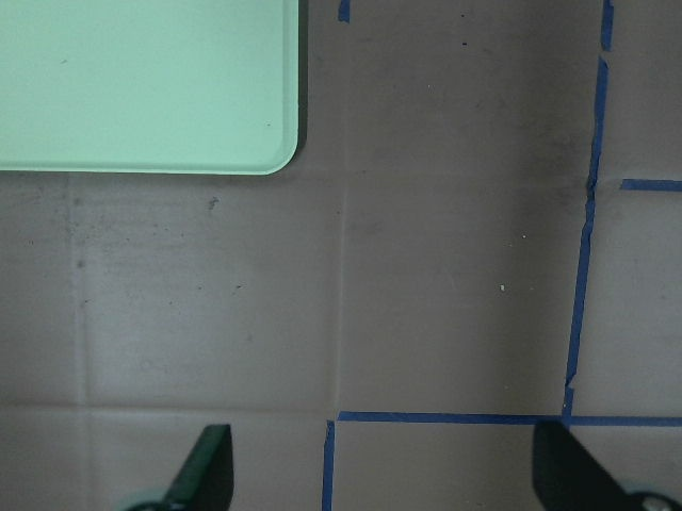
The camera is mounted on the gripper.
How far is the surface at (306, 217) from where the picture was taken?
=> 46.4cm, roughly.
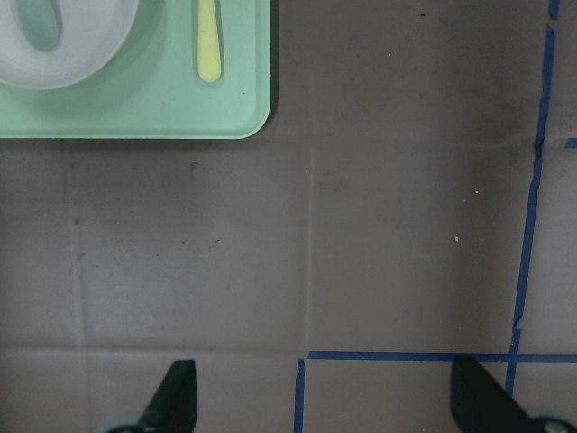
How far is the surface at (396, 93) from where the picture was taken?
=> 41.9cm, roughly.
